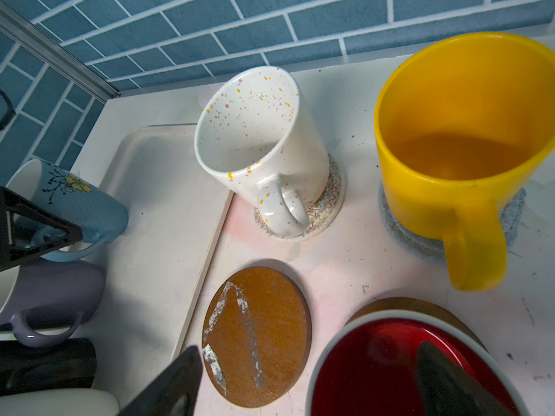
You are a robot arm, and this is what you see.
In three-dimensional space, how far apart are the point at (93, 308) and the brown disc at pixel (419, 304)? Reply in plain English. Taking depth into account, the point at (93, 308) and the brown disc at pixel (419, 304) are 38 centimeters apart.
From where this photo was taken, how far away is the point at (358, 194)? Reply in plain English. Along the camera's viewing axis, the point at (358, 194) is 23 centimeters out.
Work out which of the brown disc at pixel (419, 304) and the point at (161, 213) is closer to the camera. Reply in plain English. For the brown disc at pixel (419, 304) versus the point at (161, 213), closer to the camera is the brown disc at pixel (419, 304).
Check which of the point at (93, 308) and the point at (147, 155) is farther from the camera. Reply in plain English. Of the two, the point at (93, 308) and the point at (147, 155), the farther is the point at (147, 155).
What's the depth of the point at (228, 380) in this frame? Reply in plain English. The camera sees the point at (228, 380) at a depth of 21 centimeters.
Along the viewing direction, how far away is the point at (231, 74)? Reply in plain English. The camera is separated from the point at (231, 74) by 42 centimeters.
